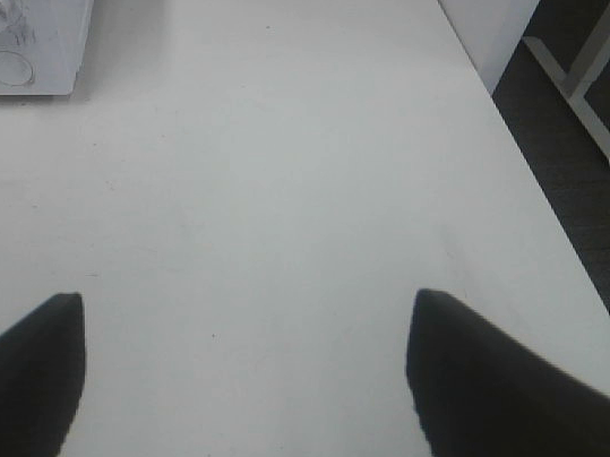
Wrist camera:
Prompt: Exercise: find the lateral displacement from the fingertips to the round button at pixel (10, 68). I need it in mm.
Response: My estimate is 190mm left.

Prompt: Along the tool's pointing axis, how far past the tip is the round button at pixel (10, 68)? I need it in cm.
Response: Roughly 38.2cm ahead of the tips.

